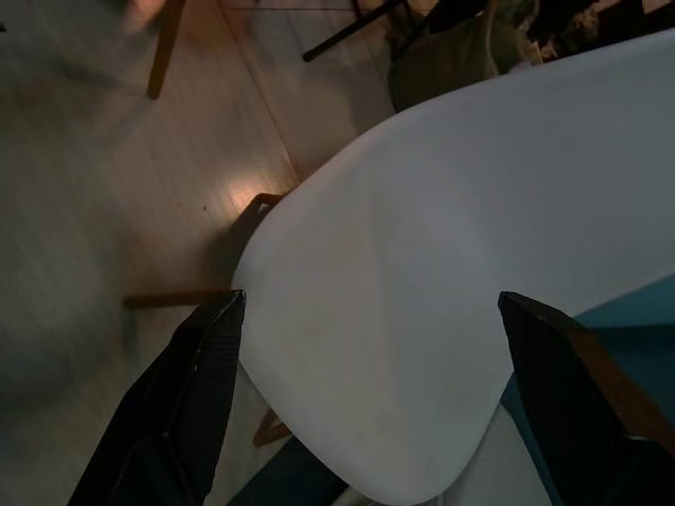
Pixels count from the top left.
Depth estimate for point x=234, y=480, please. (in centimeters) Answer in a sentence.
Its depth is about 82cm.
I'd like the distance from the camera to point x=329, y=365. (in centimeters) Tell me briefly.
About 47cm from the camera.
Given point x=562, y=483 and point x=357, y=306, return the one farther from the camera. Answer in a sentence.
It would be point x=357, y=306.
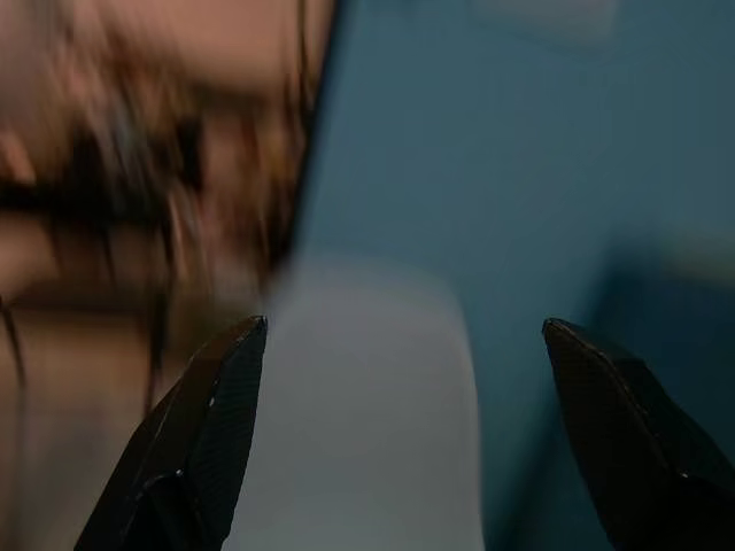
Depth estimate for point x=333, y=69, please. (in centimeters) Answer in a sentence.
Its depth is about 58cm.
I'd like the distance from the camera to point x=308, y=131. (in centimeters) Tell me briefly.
About 61cm from the camera.
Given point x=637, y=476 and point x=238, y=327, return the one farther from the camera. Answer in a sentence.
It would be point x=238, y=327.
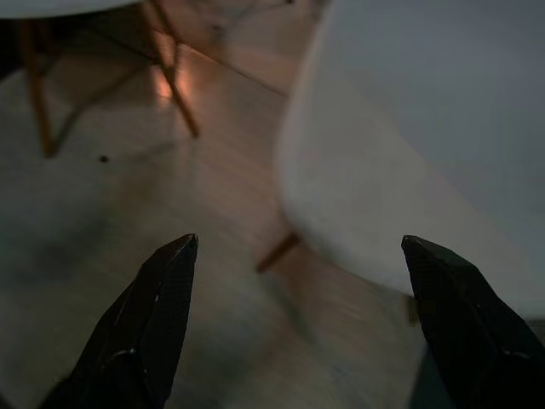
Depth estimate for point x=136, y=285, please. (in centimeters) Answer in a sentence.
Its depth is about 8cm.
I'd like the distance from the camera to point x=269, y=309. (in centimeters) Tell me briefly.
About 82cm from the camera.
